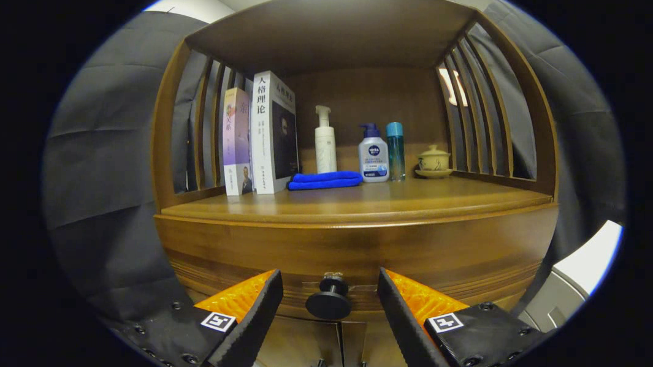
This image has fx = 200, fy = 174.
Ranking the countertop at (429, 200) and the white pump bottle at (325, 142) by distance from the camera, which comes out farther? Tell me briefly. The farther one is the white pump bottle.
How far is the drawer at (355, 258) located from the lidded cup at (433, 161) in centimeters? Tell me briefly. The distance is about 32.3 centimeters.
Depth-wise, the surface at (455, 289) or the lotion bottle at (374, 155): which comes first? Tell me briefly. The surface at (455, 289) is the nearer one.
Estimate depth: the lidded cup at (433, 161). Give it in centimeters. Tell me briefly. Approximately 37.8 centimeters.
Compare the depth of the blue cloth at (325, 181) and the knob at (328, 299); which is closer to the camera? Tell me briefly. It's the knob.
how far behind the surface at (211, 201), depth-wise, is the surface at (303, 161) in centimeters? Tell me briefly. Just about 23.7 centimeters.
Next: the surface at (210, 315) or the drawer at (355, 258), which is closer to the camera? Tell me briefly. It's the surface at (210, 315).
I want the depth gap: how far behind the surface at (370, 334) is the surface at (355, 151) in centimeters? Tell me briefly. Something like 34.0 centimeters.
